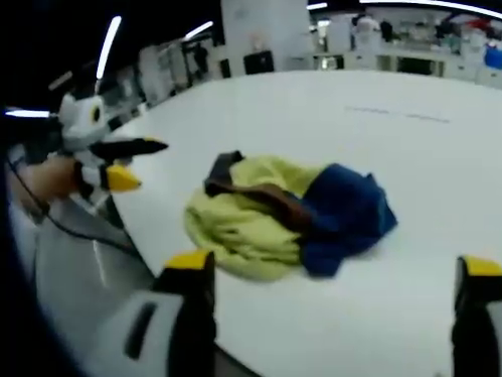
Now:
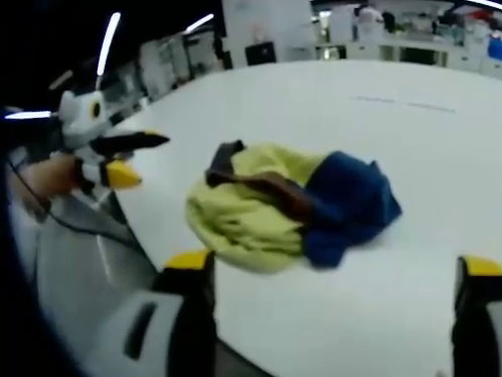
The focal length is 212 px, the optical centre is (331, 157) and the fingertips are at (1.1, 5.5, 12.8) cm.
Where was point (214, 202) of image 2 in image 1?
[213, 211]
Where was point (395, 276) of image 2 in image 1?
[392, 285]
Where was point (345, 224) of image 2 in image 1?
[341, 234]
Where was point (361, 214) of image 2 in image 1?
[357, 224]
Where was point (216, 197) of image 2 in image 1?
[215, 206]
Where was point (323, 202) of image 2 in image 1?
[320, 213]
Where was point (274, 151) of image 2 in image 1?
[272, 163]
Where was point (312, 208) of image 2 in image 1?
[309, 219]
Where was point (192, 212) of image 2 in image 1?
[191, 220]
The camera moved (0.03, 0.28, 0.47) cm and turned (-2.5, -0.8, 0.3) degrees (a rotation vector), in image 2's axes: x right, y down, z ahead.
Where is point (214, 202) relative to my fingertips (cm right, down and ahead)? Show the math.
Same point in image 1: (213, 211)
Lens distortion: too large to triangulate
Estimated depth ≈ 21.2 cm
Right of the camera ≈ -13.4 cm
Down from the camera ≈ 5.1 cm
Offset = (right, down, depth) − fingertips = (-13.4, 5.1, 21.2) − (1.1, 5.5, 12.8) = (-14.5, -0.4, 8.4) cm
Between the fingers? no
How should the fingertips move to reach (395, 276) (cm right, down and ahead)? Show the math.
Same point in image 1: (392, 285)
Lens distortion: too large to triangulate
Estimated depth ≈ 16.9 cm
Right of the camera ≈ 6.0 cm
Down from the camera ≈ 11.1 cm
Offset = (right, down, depth) − fingertips = (6.0, 11.1, 16.9) − (1.1, 5.5, 12.8) = (4.9, 5.6, 4.1) cm
Between the fingers? no
